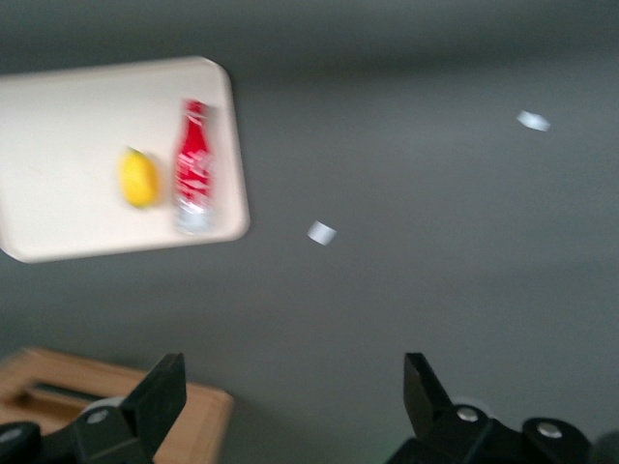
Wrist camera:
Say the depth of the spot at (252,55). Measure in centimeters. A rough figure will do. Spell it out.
Fifty-four centimetres

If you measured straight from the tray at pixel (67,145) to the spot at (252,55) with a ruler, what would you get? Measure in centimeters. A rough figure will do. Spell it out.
Thirty-one centimetres

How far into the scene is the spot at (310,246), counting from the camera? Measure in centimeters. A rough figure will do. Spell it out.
Fifty-nine centimetres

